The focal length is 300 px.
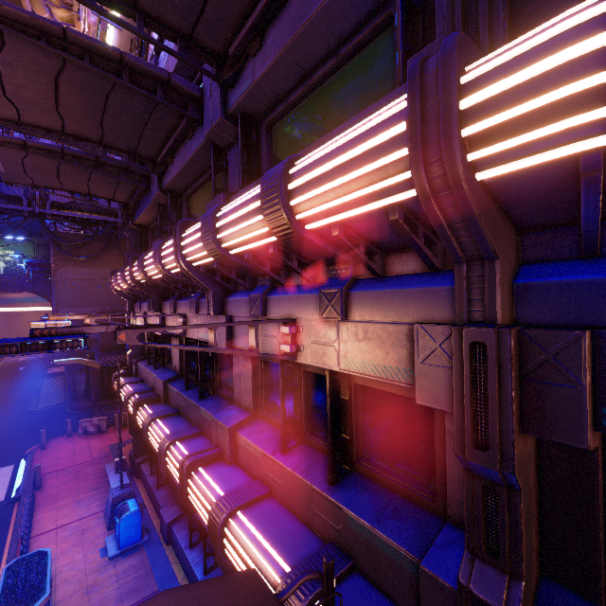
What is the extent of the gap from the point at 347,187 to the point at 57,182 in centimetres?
1354

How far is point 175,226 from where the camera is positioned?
598cm

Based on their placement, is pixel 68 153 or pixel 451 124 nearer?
pixel 451 124

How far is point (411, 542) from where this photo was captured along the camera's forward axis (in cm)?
317

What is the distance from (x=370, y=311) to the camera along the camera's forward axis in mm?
3359

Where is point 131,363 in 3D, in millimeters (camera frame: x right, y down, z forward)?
(-8020, 2806, 14141)

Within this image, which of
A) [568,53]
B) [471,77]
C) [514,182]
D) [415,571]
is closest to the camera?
[568,53]

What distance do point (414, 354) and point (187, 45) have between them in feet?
21.5

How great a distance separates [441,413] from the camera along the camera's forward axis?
3316 millimetres

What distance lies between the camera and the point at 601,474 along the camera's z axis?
2.27 metres

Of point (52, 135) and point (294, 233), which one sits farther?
point (52, 135)

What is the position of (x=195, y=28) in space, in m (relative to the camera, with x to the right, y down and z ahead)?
(-1.82, -4.64, 5.13)

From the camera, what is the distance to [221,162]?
25.0ft

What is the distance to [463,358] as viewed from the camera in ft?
7.55

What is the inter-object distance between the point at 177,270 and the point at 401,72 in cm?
551

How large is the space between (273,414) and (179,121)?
7.36m

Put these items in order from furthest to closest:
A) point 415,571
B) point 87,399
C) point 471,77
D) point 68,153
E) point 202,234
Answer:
point 87,399 > point 68,153 > point 202,234 > point 415,571 > point 471,77

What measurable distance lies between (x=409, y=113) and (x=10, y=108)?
31.7 feet

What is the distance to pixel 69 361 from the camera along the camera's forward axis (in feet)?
34.4

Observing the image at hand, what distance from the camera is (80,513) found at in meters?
11.7

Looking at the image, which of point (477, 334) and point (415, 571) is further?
point (415, 571)

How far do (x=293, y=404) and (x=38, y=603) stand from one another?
8281 mm

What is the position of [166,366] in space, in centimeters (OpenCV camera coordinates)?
(-542, 253, 1199)
